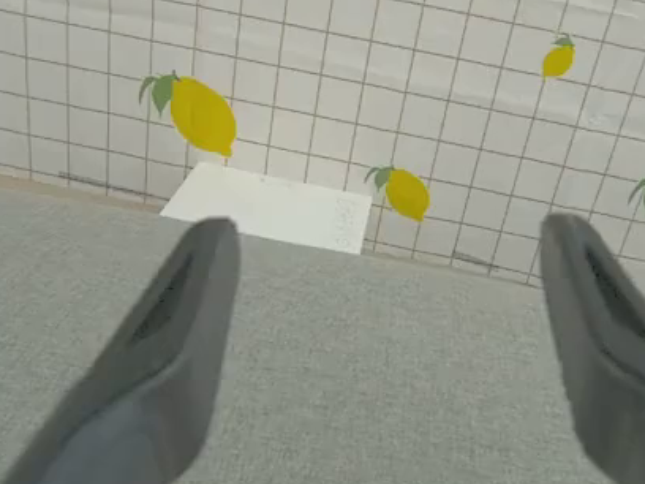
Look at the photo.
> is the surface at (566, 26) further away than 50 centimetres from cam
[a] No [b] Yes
b
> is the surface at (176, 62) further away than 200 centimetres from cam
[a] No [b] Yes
a
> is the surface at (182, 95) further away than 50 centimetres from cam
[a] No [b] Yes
b
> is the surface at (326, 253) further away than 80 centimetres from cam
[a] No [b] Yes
a
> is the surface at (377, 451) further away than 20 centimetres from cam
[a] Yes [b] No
a
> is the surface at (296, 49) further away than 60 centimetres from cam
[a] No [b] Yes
b
